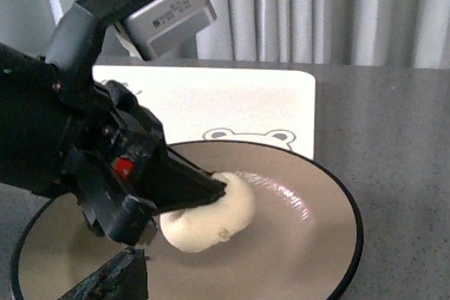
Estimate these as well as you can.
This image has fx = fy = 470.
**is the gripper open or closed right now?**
it looks closed, or mostly closed, on the pale bun.

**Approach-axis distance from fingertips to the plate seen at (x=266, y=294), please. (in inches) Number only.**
5.2

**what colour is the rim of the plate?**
black or very dark

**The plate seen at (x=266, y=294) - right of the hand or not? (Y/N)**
N

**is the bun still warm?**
i can't tell how warm it is from a photo.

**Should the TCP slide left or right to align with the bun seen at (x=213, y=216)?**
left

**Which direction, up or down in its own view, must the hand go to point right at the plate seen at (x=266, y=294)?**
down

